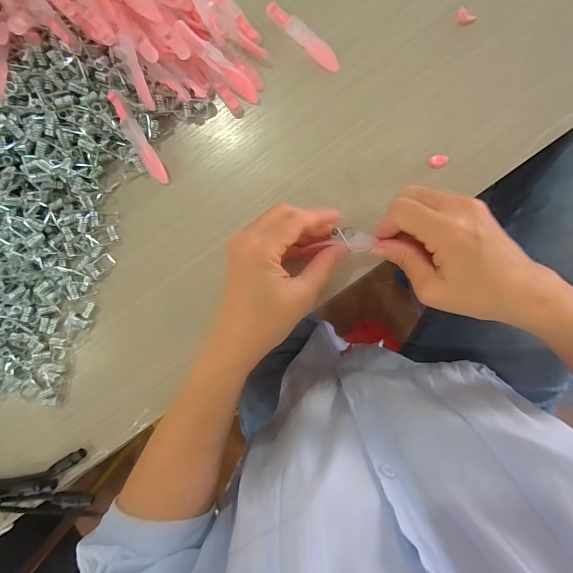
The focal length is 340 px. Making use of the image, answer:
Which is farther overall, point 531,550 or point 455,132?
point 455,132

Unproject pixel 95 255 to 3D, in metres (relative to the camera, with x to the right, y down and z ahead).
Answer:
(-0.170, -0.027, 0.306)

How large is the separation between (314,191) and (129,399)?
247mm

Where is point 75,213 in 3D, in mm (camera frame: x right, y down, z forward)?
(-183, -63, 299)

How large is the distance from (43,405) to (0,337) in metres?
0.070

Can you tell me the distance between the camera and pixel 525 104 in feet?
0.936

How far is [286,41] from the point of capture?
0.294 meters

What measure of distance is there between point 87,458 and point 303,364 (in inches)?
9.37

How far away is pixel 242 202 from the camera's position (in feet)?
0.985

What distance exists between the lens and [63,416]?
0.309 meters

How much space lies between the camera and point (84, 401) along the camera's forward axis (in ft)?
1.018

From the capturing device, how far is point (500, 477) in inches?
7.79

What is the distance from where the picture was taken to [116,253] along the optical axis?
1.021 ft

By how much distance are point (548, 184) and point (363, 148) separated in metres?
0.168

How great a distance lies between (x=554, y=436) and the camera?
0.200 meters

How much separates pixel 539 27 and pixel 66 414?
1.715 ft

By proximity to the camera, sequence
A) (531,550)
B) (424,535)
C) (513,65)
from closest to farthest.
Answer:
(531,550) < (424,535) < (513,65)

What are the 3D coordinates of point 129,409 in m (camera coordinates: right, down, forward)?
(-0.141, 0.110, 0.308)

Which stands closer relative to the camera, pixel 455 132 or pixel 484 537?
pixel 484 537

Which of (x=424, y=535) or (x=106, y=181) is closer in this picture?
(x=424, y=535)

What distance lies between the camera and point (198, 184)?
303mm

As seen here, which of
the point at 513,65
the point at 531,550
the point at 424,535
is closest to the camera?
the point at 531,550

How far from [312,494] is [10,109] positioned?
36.1 centimetres
